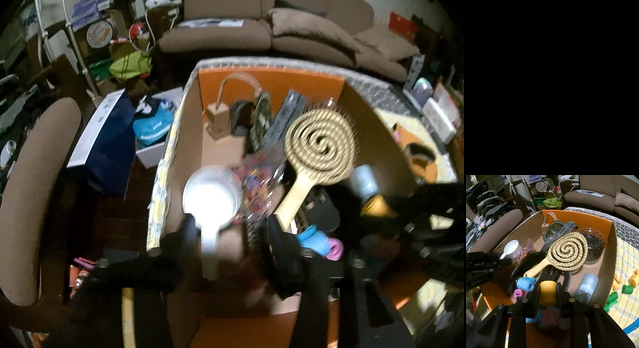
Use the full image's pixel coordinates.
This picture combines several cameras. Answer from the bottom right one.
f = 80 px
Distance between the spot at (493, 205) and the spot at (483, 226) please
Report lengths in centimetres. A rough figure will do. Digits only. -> 24
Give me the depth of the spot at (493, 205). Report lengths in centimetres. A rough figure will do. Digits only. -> 51
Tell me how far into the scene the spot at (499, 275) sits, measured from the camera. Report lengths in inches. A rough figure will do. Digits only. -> 8
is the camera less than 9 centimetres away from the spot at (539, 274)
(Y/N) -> N
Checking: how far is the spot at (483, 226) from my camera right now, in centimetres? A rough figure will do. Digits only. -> 50
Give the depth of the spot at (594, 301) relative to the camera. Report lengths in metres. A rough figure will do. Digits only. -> 0.11
